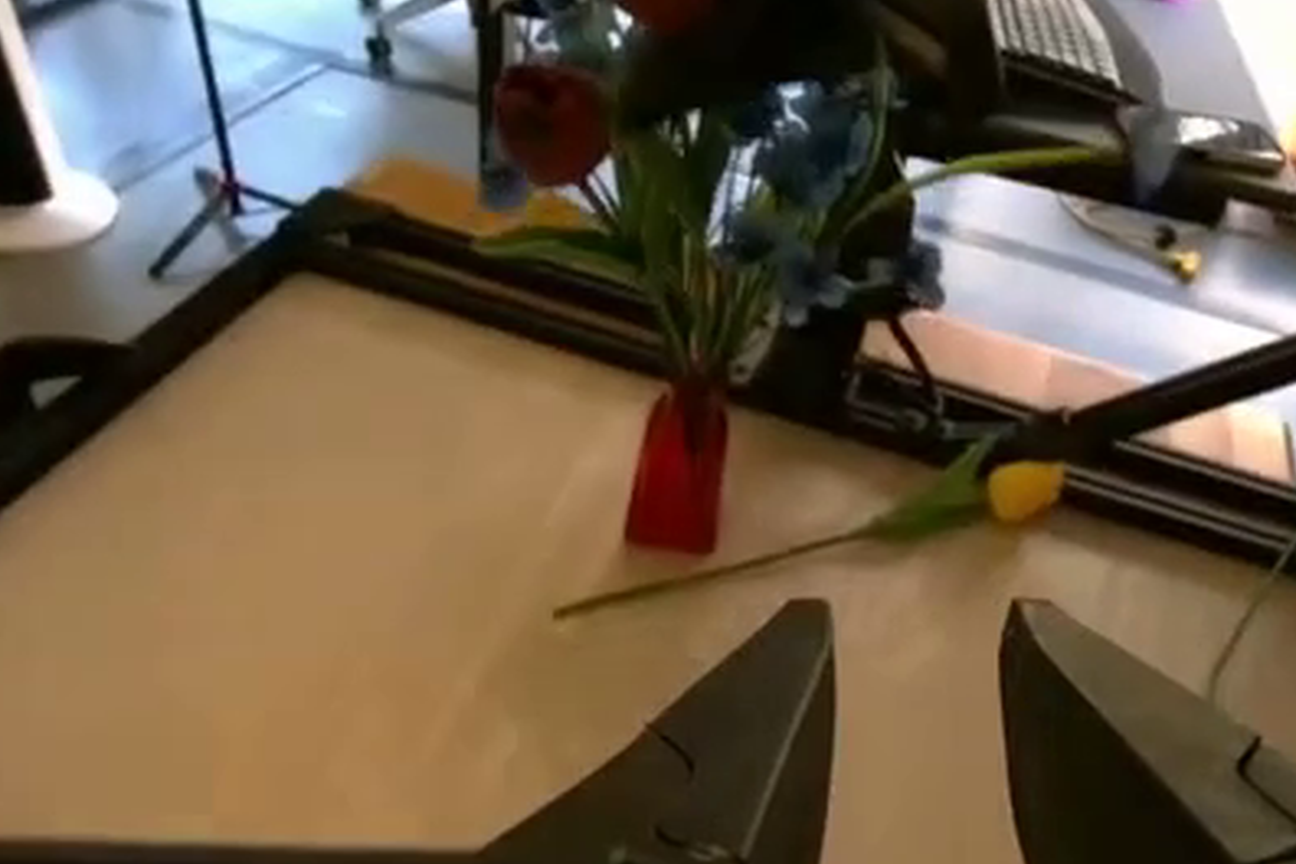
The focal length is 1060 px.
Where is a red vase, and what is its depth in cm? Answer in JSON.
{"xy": [682, 476], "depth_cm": 56.7}
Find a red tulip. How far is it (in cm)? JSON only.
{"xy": [554, 116], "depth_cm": 34.3}
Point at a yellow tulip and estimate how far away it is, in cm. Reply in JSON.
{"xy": [1029, 486], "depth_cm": 67.0}
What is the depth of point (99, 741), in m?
0.459
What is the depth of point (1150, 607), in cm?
64.4
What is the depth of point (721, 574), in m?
0.598
